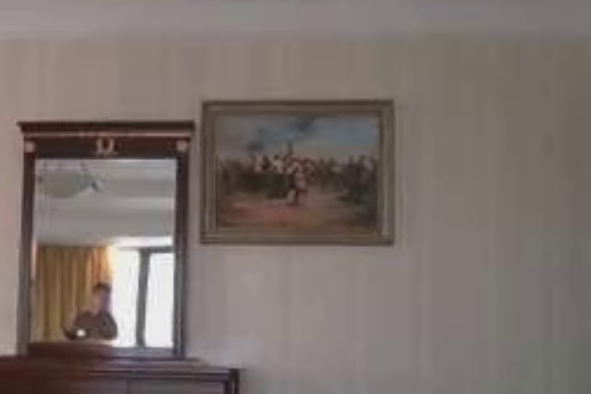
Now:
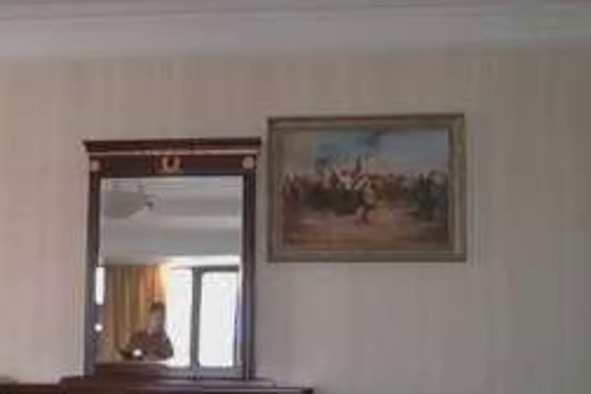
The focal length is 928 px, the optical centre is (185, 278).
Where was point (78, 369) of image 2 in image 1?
[11, 348]
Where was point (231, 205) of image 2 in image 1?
[168, 187]
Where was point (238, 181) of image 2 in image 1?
[171, 164]
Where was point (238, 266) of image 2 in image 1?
[170, 247]
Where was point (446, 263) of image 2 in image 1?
[374, 247]
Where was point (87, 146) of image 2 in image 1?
[23, 127]
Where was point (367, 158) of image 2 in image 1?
[298, 143]
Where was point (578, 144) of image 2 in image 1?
[503, 132]
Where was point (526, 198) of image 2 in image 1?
[452, 184]
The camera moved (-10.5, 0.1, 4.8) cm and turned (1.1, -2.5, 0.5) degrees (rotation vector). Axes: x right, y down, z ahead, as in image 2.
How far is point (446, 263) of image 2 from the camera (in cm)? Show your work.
Match in image 1: (374, 247)
Lens distortion: small
Corrected for the turn = (374, 247) rotated by (-1.1, 2.5, -0.5) degrees = (416, 263)
Shift in x = 416 − 446 = -30 px
Pixels from centre = 416 − 185 = 231 px
Depth = (focal length × move right − pixels from centre × move ahead) / shift = (928 × (-10.5) − 231 × 4.8) / (-30) = (-9744 − 1108.8) / (-30) = -10852.8 / (-30) = 361.8 cm
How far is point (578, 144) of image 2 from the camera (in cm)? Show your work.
Match in image 1: (503, 132)
Lens distortion: small
Corrected for the turn = (503, 132) rotated by (-1.1, 2.5, -0.5) degrees = (547, 145)
Shift in x = 547 − 578 = -31 px
Pixels from centre = 547 − 185 = 362 px
Depth = (focal length × move right − pixels from centre × move ahead) / shift = (928 × (-10.5) − 362 × 4.8) / (-31) = (-9744 − 1737.6) / (-31) = -11481.6 / (-31) = 370.4 cm
